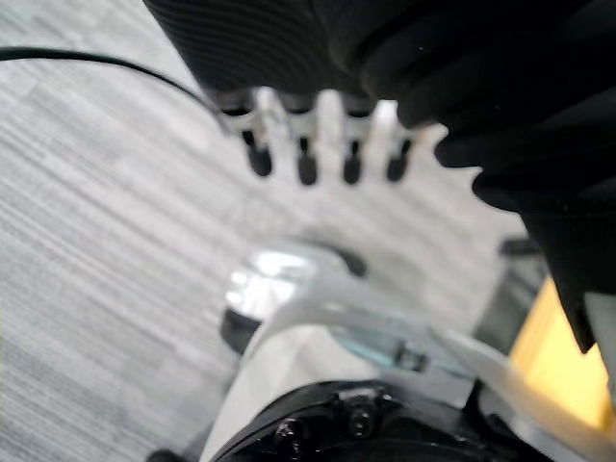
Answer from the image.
Operator: how far away is the spot at pixel (x=83, y=33) from the camera in this shot
Use a full sentence.
Robot: From the lens, the spot at pixel (x=83, y=33) is about 476 millimetres away.
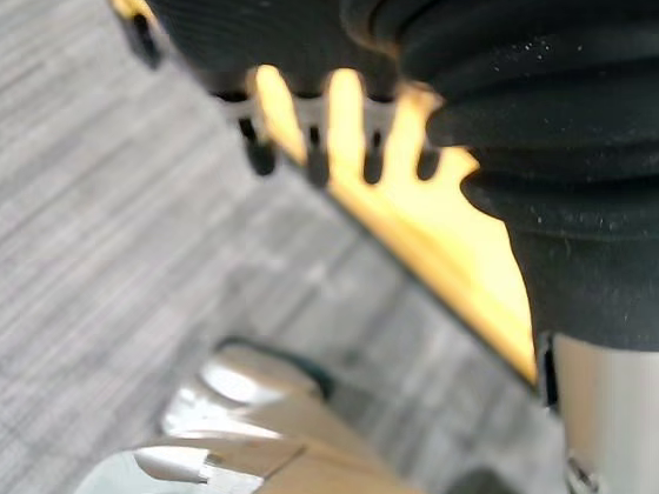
Operator: how far away is the spot at pixel (x=500, y=372) from the camera in this shot
Use a full sentence.
Robot: From the lens, the spot at pixel (x=500, y=372) is about 599 millimetres away.
